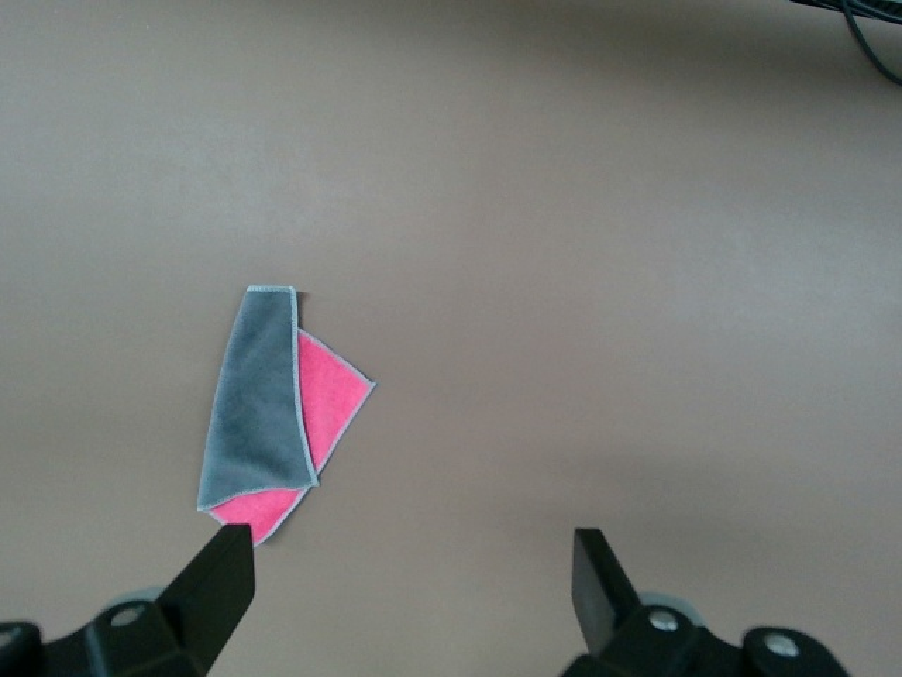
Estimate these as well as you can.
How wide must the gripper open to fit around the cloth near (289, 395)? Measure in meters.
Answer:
Probably around 0.146 meters.
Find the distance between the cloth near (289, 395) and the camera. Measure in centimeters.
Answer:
That's 60.1 centimeters.
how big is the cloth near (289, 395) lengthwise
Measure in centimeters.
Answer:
Probably 23.5 centimeters.
